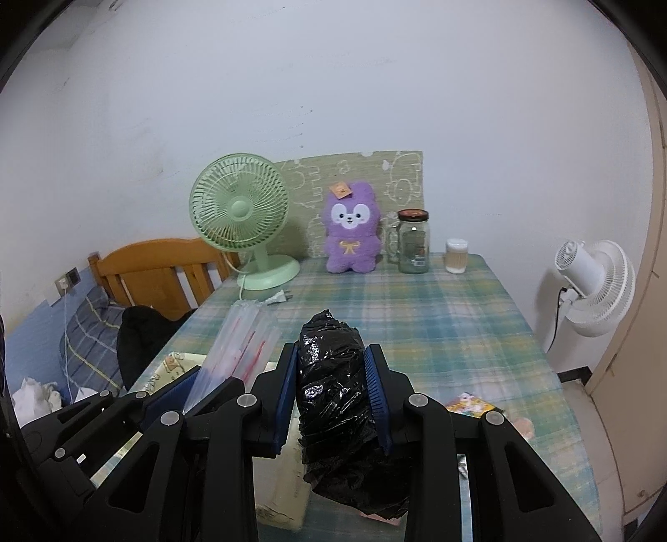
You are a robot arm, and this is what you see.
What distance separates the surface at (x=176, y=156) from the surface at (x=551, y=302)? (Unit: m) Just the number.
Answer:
1.35
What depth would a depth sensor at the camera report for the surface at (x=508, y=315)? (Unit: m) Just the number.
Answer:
0.40
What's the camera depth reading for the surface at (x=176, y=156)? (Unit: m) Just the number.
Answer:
0.62
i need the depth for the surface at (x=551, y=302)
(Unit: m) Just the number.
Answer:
0.66
